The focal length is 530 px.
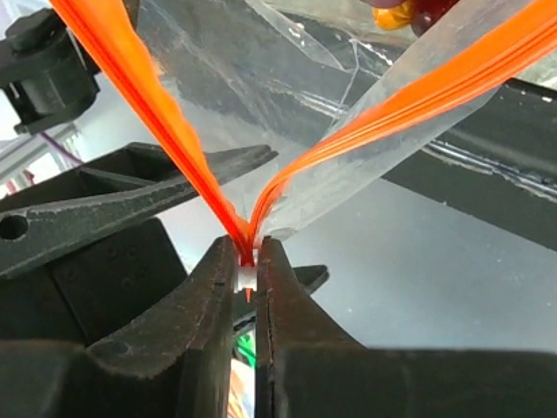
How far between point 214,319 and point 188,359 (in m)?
0.021

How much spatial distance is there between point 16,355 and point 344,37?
0.361 metres

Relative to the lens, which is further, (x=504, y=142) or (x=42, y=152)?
(x=42, y=152)

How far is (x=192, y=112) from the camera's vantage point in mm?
560

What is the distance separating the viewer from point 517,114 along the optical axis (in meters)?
0.319

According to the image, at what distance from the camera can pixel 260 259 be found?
125 millimetres

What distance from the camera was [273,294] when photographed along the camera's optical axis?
0.100 m

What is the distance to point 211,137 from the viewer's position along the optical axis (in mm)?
564

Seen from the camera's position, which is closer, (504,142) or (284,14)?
(504,142)

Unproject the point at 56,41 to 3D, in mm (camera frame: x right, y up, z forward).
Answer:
(-186, 140, 432)

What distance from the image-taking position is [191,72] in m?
0.511

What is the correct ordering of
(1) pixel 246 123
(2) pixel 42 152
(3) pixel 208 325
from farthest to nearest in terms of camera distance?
(2) pixel 42 152 → (1) pixel 246 123 → (3) pixel 208 325

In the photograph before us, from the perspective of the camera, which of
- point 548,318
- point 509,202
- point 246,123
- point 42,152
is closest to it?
point 509,202

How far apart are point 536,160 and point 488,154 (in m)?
0.030

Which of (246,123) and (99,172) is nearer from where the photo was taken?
(99,172)

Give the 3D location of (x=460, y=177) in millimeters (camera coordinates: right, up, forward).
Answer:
(129, 22, 378)

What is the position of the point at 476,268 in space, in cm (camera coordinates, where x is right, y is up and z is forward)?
(15.9, -4.7, 43.2)

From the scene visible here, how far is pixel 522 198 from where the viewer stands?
355mm

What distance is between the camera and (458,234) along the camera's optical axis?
41.9 cm

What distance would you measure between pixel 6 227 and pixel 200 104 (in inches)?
15.48

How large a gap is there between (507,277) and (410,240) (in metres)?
0.084

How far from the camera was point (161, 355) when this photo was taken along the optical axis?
7.1cm

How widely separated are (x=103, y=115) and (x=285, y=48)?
40.3 cm
